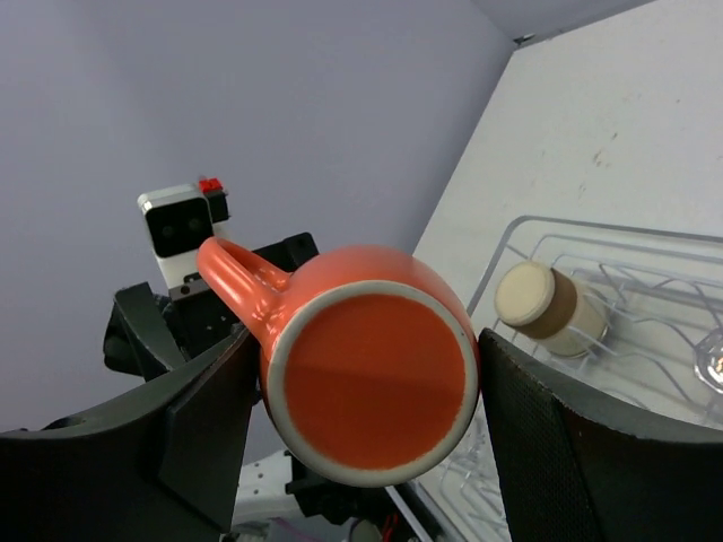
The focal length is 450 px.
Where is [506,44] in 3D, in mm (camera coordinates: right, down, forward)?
(255, -437, 824)

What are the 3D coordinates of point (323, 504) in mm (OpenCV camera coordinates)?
(-53, 258, 503)

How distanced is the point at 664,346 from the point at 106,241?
2.292 feet

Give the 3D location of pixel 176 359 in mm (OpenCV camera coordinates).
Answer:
(-97, 41, 221)

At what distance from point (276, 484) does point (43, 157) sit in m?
0.521

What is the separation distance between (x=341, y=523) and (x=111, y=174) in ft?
1.838

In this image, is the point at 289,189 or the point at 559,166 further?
the point at 289,189

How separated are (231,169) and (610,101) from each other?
54.0 cm

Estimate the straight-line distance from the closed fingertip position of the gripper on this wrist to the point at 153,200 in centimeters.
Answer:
20.5

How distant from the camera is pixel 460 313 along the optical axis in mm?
120

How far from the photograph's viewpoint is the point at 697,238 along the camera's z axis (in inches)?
15.82

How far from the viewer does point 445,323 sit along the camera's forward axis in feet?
0.374

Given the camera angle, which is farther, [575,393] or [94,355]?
[94,355]

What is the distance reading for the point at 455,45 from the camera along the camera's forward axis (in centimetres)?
78.6

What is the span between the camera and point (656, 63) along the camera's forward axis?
0.526 metres

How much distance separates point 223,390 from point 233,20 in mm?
684

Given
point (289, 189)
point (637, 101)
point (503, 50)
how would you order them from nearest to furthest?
point (637, 101) → point (289, 189) → point (503, 50)

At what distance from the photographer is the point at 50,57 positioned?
0.564m

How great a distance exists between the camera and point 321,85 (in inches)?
27.96

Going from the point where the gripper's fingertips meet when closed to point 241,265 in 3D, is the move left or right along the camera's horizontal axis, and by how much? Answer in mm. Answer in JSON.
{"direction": "left", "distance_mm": 40}

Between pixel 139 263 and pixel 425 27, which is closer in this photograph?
pixel 139 263

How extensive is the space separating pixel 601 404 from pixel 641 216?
17.88 inches

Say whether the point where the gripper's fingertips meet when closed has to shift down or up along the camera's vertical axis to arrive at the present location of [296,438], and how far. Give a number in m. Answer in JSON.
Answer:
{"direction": "down", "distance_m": 0.024}

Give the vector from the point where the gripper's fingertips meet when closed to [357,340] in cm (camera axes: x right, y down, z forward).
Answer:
(-0.2, -0.2, -3.6)

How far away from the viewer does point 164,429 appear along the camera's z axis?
0.080m

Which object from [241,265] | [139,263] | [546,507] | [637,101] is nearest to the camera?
[546,507]

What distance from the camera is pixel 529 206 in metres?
0.606
